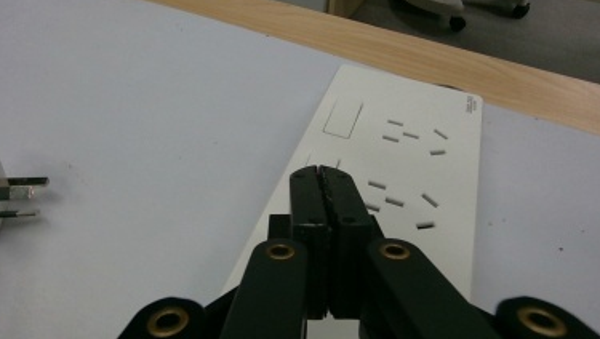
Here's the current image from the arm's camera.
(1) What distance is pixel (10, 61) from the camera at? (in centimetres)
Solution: 25.3
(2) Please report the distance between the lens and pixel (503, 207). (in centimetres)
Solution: 18.3
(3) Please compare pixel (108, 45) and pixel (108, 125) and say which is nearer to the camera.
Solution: pixel (108, 125)
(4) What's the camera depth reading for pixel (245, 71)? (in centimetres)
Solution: 25.2
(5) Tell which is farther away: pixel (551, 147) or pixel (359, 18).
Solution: pixel (359, 18)
